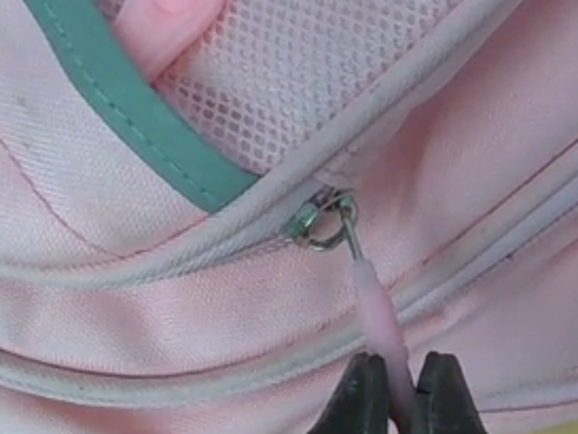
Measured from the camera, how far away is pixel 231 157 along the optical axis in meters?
0.149

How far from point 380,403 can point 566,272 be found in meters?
0.076

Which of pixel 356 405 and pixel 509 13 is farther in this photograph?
pixel 509 13

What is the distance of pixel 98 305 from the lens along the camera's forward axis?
17.7cm

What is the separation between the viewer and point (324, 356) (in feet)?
0.563

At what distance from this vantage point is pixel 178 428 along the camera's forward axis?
19.1 centimetres

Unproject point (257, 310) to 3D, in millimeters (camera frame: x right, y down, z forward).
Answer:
(-5, 17, 173)

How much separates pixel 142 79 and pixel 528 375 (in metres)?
0.102

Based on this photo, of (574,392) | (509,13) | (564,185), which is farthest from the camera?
(574,392)

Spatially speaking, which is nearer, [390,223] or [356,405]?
[356,405]

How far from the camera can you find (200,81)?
0.148 m

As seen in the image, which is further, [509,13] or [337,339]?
[337,339]

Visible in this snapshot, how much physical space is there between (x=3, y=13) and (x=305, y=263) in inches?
2.50

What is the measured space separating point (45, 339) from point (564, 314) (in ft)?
0.336

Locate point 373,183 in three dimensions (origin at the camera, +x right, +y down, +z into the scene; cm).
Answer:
(1.5, -0.6, 16.0)

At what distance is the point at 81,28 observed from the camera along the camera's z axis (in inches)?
5.88

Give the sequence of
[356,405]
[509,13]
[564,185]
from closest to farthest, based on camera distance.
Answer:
[356,405] < [509,13] < [564,185]

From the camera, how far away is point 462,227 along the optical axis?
162 mm

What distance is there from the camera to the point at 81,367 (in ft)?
0.602

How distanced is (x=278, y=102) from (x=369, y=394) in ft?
0.161

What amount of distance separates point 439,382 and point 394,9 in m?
0.055

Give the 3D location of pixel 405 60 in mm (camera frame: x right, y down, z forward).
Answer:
(18, -23, 137)

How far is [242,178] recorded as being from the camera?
14.8 centimetres
